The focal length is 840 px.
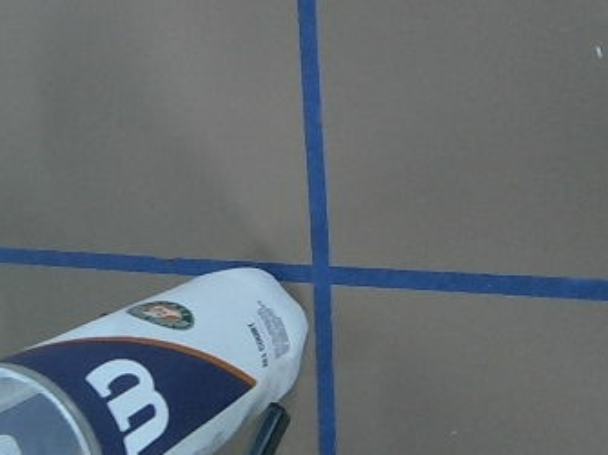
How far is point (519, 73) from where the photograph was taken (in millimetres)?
407

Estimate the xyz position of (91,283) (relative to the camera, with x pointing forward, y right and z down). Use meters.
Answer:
(0.506, -0.130, 0.035)

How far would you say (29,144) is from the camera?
20.01 inches

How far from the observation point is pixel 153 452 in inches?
11.53

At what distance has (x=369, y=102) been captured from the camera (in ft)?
1.419

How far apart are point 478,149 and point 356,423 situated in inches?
6.20

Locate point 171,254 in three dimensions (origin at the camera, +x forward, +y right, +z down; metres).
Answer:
(0.484, -0.077, 0.016)

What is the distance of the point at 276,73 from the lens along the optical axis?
0.447 m

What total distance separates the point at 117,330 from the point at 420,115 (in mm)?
191

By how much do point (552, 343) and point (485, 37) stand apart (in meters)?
0.149

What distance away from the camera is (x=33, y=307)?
524 mm

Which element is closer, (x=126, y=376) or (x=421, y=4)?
(x=126, y=376)

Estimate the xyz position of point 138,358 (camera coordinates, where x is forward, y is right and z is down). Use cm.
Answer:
(31.3, -6.2, 4.9)

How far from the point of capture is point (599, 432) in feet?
1.375

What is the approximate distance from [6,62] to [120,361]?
0.925ft

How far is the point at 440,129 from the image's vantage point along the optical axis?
42.3 centimetres

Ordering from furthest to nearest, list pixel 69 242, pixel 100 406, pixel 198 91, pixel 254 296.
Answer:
1. pixel 69 242
2. pixel 198 91
3. pixel 254 296
4. pixel 100 406

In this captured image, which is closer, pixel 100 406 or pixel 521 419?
pixel 100 406

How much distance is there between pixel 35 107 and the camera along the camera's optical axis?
1.653 feet

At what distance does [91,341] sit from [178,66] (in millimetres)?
206

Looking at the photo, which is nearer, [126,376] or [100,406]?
[100,406]

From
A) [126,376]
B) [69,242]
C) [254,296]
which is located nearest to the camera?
[126,376]

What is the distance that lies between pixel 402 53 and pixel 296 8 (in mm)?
61
